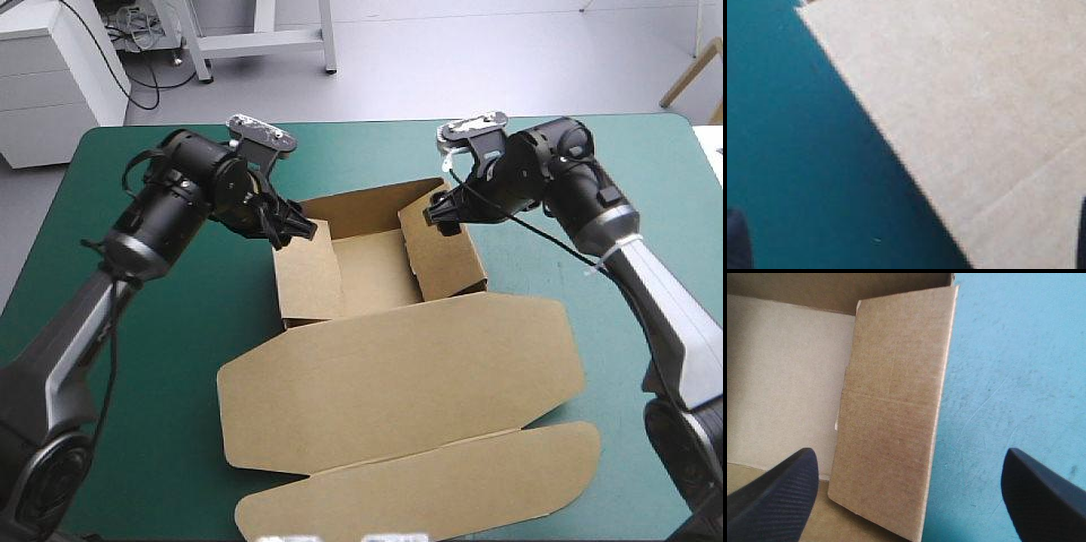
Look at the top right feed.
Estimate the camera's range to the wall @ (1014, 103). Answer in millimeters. Around 221 millimeters
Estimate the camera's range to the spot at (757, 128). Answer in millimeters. Around 337 millimeters
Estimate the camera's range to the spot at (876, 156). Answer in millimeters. Around 327 millimeters
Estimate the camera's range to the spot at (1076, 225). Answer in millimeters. Around 220 millimeters
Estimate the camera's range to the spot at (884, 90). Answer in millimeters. Around 208 millimeters
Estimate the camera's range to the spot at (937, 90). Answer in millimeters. Around 214 millimeters
